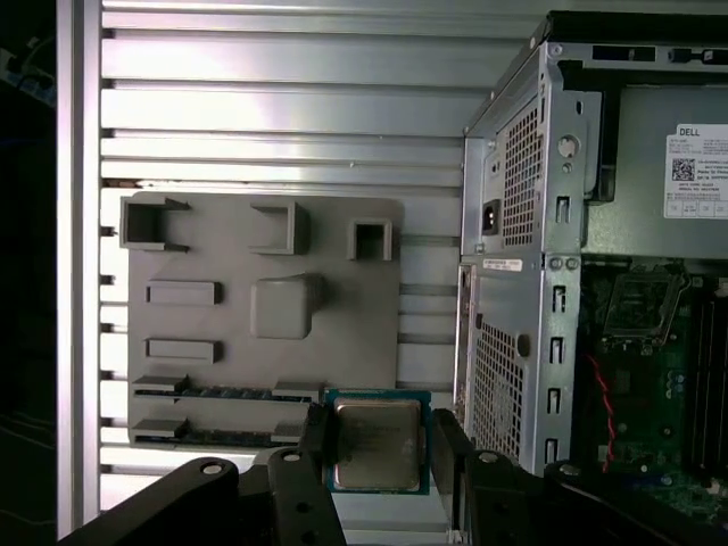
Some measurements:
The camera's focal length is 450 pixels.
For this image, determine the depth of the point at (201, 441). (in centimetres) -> About 35.1cm
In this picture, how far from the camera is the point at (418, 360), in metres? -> About 0.368m
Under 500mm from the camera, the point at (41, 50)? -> Nope
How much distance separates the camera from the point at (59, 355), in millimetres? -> About 371mm
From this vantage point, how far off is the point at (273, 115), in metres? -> About 0.360m
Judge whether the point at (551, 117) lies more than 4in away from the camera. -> Yep
